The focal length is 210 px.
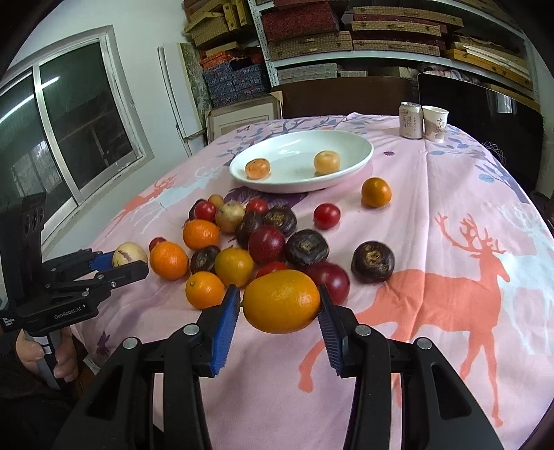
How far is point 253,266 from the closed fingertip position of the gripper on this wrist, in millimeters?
73

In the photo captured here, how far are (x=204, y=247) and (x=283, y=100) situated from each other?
1322 mm

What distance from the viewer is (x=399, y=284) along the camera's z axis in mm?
160

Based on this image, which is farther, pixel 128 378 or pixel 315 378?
pixel 315 378

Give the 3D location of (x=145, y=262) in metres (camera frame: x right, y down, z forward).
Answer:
(-0.129, 0.025, 0.177)

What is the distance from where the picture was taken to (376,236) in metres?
0.210

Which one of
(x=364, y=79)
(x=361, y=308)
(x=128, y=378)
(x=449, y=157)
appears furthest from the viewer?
(x=364, y=79)

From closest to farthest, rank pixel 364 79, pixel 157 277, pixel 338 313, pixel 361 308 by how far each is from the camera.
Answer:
pixel 338 313
pixel 361 308
pixel 157 277
pixel 364 79

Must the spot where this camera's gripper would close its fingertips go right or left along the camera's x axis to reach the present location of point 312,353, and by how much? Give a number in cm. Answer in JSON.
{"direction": "right", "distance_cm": 2.3}

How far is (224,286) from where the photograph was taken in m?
0.188

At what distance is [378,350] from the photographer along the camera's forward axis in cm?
6.0

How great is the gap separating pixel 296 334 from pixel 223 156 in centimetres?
50.5

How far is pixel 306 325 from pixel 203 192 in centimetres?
35.3

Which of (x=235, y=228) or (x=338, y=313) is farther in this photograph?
(x=235, y=228)

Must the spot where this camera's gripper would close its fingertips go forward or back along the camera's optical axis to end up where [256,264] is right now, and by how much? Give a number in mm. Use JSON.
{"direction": "forward", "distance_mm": 78}

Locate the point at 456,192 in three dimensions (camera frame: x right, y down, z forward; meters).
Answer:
(0.255, -0.062, 0.223)

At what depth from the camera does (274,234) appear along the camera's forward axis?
201 mm

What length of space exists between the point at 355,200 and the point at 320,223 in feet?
0.240

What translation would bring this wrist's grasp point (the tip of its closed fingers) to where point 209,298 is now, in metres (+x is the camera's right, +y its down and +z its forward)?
(-0.060, 0.017, 0.041)

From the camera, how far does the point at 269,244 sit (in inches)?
7.73

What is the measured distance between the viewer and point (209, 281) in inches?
6.87

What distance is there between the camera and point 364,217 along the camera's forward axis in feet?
0.789

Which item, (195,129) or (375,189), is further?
(195,129)

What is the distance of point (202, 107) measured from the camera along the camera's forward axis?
4.693ft

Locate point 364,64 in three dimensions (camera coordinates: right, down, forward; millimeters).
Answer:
(536, -1073, 931)

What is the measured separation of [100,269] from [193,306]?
0.387ft

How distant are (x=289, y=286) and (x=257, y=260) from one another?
0.105 meters
